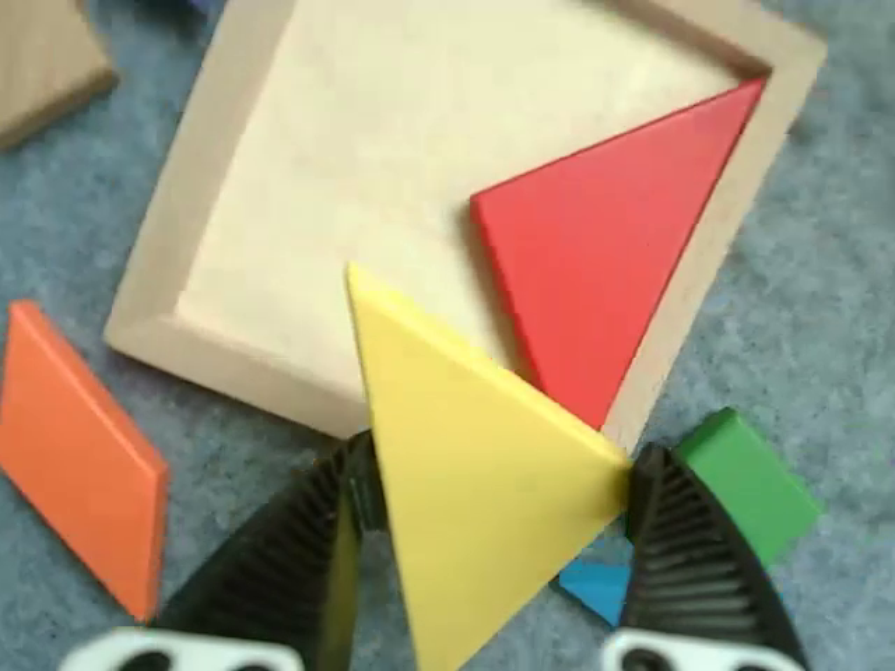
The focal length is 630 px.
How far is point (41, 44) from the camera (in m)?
0.13
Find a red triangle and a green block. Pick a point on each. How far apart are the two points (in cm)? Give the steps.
Red triangle: at (589, 231), depth ≈ 14.1 cm
Green block: at (765, 499), depth ≈ 15.1 cm
Difference in the image plane ≈ 7.6 cm
Depth difference = 15.1 - 14.1 = 1.0 cm
Total distance = √(difference in the image plane² + depth difference²) = √(7.6² + 1.0²) = 7.7 cm
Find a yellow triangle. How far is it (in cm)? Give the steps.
Location: (501, 485)
Edges: (381, 471), (594, 432)
Size in pixels = √((594 - 381)² + (471 - 432)²) = 217 px
Real size ≈ 3.8 cm
Depth = focal length × real size / size in pixels = 630 × 3.8 / 217 = 11.0 cm
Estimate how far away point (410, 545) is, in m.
0.11
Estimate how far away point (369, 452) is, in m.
0.12
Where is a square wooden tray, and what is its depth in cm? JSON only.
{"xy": [346, 125], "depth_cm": 14.0}
